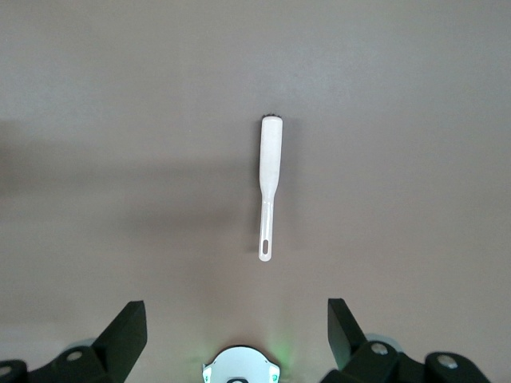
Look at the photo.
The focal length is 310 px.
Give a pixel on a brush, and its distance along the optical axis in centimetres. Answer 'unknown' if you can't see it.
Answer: (270, 179), 60.3 centimeters
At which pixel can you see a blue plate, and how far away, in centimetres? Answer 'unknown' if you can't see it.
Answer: unknown
